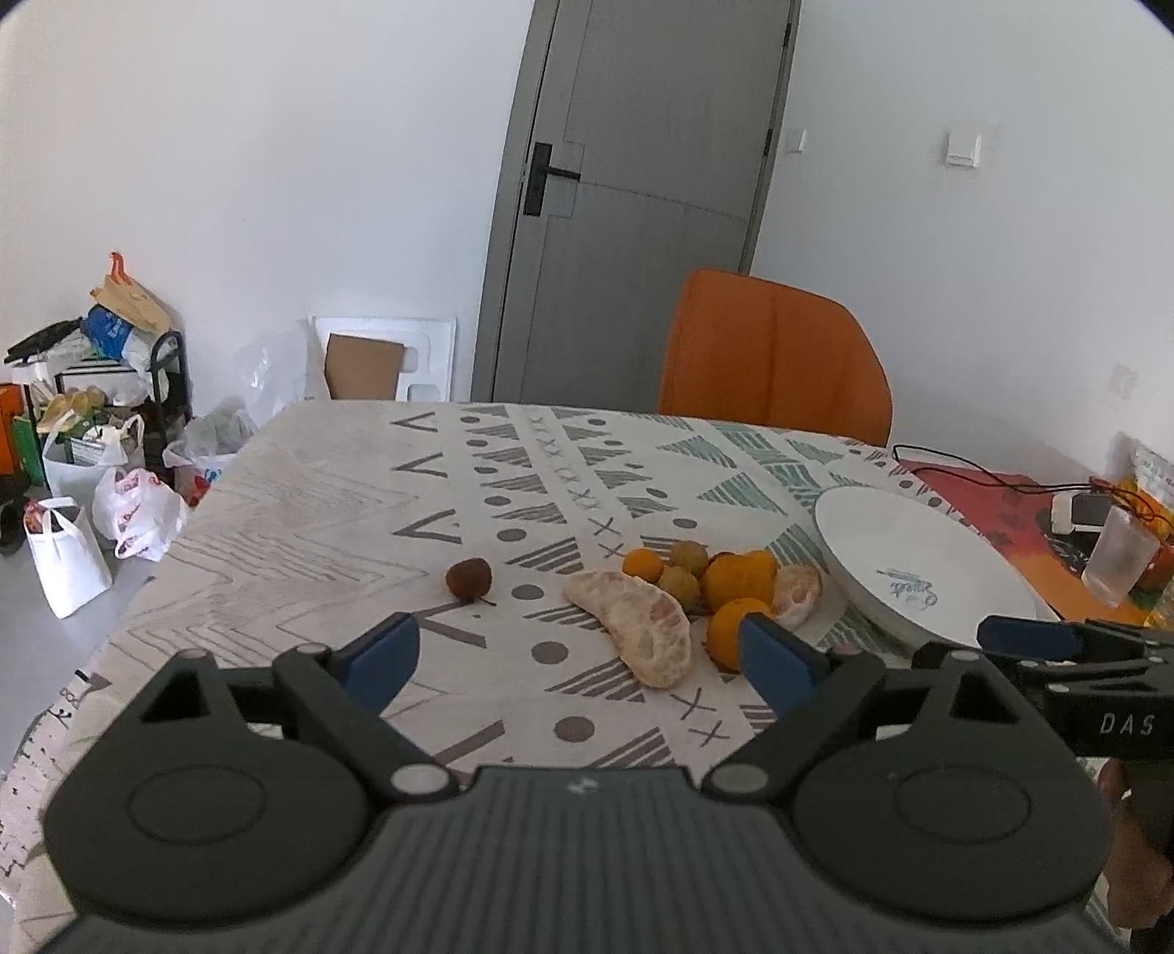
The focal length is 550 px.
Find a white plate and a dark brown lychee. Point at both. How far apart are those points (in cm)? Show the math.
White plate: pixel (881, 529), depth ≈ 41.0 cm
Dark brown lychee: pixel (468, 578), depth ≈ 28.1 cm
Difference across the image ≈ 31.1 cm
Depth difference = 41.0 − 28.1 = 12.9 cm
Distance = √(difference across the image² + depth difference²) = √(31.1² + 12.9²) = 33.7 cm
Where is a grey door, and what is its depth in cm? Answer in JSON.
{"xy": [639, 184], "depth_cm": 151.0}
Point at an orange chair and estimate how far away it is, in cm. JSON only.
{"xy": [771, 353], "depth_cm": 87.1}
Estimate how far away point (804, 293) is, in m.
0.887
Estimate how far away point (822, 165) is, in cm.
130.9
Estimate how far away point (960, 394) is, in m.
0.946
